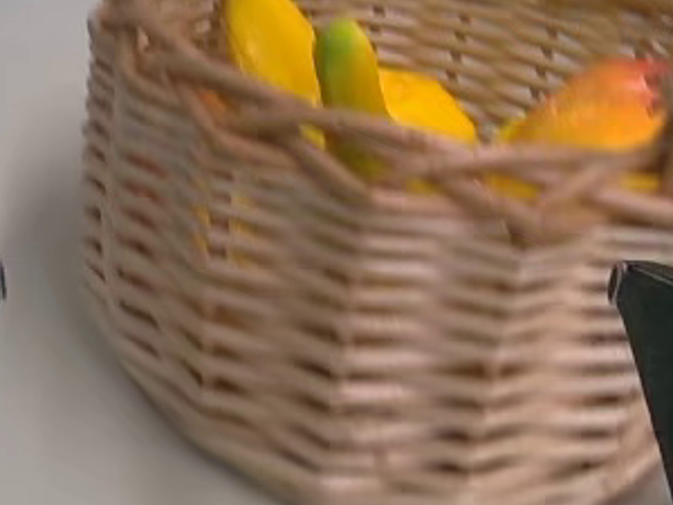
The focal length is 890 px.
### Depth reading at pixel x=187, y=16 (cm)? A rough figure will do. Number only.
29

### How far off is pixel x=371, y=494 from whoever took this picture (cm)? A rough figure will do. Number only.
22

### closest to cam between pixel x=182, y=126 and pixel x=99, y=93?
pixel x=182, y=126

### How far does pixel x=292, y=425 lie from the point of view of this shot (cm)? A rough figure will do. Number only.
22

